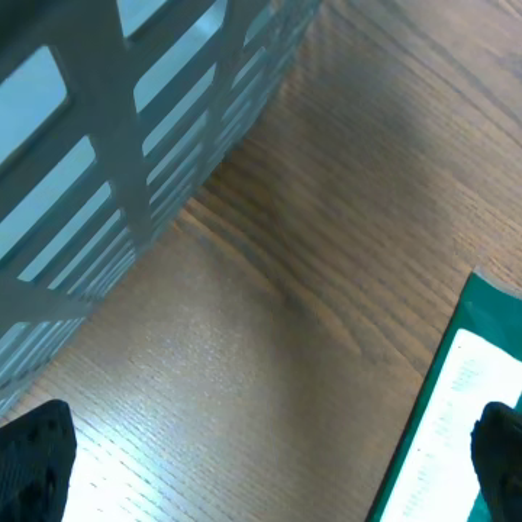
**Question:** After a pan to centre the grey slatted basket located at column 7, row 167 that stops halfway, on which side of centre does the grey slatted basket located at column 7, row 167 remain, right or left? Return JSON.
**Answer:** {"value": "left"}

**Question:** The green pack located at column 516, row 360 lands on which side, right or left, if the image is flipped top-to-bottom? Return JSON.
**Answer:** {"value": "right"}

